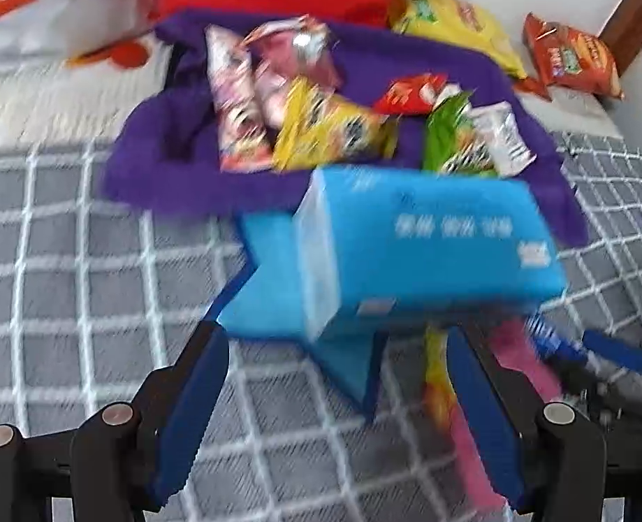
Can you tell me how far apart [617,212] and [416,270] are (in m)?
0.318

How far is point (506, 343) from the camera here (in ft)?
0.815

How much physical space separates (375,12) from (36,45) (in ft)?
1.058

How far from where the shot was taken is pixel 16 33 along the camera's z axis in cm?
25.7

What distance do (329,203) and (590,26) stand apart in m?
0.643

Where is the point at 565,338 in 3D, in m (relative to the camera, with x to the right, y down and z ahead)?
(0.183, 0.063, 0.284)

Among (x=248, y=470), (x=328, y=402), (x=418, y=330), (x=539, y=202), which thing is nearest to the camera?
(x=248, y=470)

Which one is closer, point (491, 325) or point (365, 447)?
point (365, 447)

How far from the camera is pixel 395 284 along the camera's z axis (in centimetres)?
21.1

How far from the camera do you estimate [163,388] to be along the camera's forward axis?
8.6 centimetres

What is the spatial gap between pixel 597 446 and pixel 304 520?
17.1 cm

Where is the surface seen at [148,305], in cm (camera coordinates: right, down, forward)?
(-9.8, 2.7, 23.1)

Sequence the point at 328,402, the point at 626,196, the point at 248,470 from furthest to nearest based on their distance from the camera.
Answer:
the point at 626,196 → the point at 328,402 → the point at 248,470

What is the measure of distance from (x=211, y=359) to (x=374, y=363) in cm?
15.8

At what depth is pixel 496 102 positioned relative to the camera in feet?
1.251

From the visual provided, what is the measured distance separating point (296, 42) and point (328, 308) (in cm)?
19.3

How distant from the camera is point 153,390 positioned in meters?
0.085

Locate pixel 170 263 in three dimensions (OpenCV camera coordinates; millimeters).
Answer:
(-90, 3, 246)

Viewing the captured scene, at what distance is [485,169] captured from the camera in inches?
12.42

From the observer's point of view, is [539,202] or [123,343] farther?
[539,202]

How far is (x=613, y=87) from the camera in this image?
51.7 cm

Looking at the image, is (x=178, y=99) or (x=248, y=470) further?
(x=178, y=99)

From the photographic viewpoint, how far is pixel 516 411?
3.00 inches
